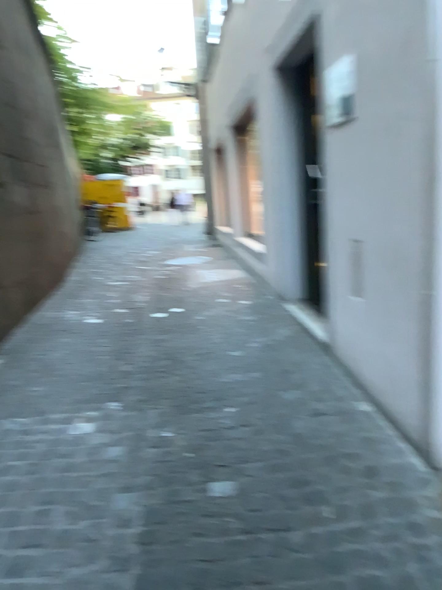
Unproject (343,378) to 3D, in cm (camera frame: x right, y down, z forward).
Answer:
(73, 53, 288)

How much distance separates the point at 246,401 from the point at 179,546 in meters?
1.10

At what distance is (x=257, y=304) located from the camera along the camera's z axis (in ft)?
15.8

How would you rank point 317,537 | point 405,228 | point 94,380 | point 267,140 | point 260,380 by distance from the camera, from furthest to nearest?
point 267,140, point 94,380, point 260,380, point 405,228, point 317,537

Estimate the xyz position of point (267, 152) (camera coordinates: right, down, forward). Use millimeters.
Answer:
(425, -1231, 4398)

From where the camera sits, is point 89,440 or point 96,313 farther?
point 96,313

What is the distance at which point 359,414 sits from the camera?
2461 millimetres

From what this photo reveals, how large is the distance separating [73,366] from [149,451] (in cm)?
135

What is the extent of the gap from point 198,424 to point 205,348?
118 cm

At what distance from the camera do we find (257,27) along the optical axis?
358 cm

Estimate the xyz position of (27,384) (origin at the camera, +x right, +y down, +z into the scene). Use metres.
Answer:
(-1.24, 0.62, 3.13)

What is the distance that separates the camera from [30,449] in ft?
7.81

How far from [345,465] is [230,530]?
0.60m

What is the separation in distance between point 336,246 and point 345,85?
73cm

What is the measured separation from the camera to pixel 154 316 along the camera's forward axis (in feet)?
15.2

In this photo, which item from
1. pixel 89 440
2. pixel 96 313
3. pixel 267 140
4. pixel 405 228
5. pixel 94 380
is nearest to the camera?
pixel 405 228

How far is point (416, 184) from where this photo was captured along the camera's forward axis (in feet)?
5.91

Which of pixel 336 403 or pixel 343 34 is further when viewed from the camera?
pixel 336 403

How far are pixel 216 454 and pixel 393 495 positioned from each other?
0.78 m

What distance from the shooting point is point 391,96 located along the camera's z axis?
179 centimetres

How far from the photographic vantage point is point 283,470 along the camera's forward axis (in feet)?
6.78

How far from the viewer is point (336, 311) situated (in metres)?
2.48

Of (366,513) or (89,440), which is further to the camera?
(89,440)
